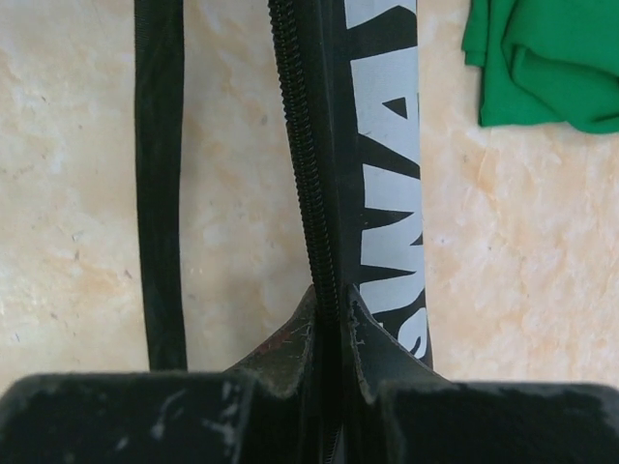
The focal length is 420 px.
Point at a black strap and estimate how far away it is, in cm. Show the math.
Location: (160, 99)
Edges: (137, 185), (178, 184)
Size in the image = sqrt((178 - 137)^2 + (185 - 184)^2) = 41 px
Actual size: about 2.1 cm
Distance from the camera = focal length * actual size / size in the image = 420 * 2.1 / 41 = 21.5 cm
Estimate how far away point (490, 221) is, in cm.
35.3
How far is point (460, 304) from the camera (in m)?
0.365
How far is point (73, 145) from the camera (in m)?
0.207
